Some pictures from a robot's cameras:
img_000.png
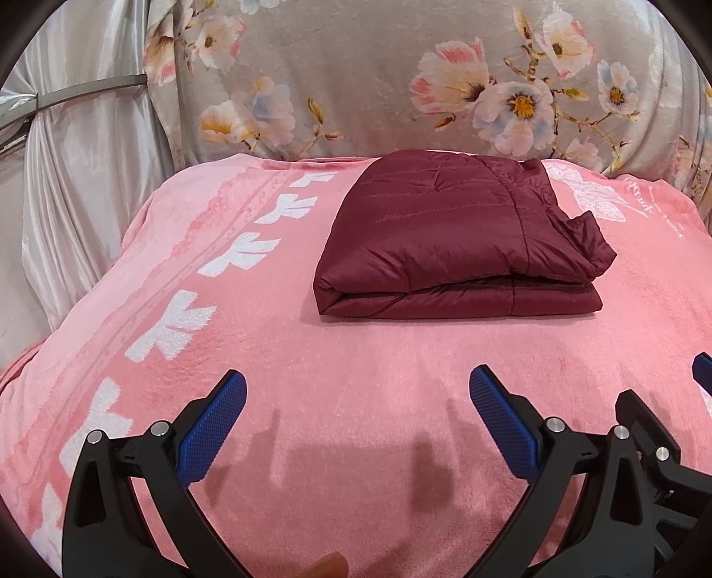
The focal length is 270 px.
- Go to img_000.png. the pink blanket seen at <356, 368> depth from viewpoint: 18 centimeters
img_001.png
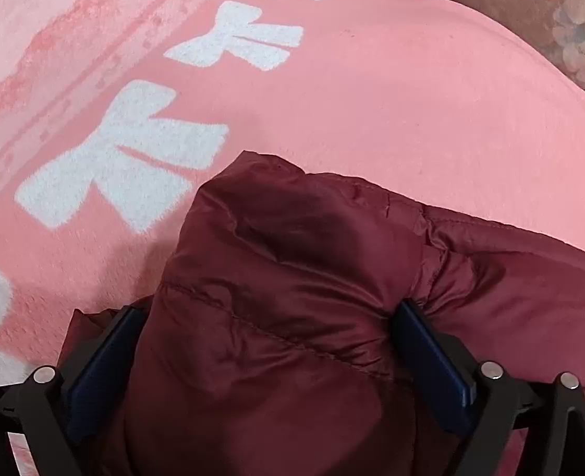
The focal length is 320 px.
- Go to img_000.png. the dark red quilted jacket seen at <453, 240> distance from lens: 18 centimeters
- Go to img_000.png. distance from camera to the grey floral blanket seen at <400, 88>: 45 centimeters
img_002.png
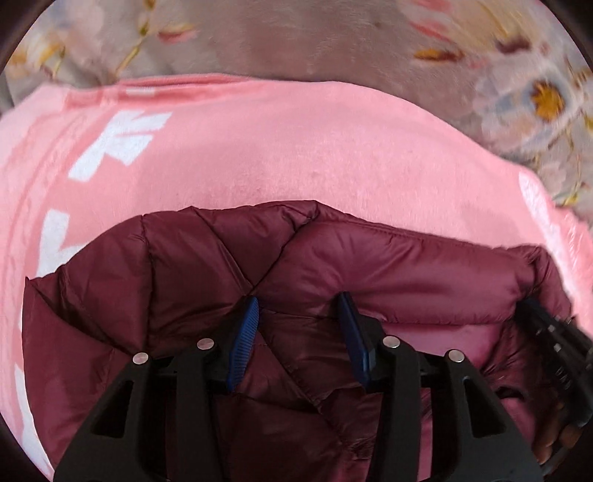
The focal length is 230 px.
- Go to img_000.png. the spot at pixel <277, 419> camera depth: 15 centimeters
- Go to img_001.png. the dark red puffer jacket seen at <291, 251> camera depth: 10 centimeters
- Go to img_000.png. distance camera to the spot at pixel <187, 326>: 24 centimeters
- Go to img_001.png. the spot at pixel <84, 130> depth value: 17 centimeters
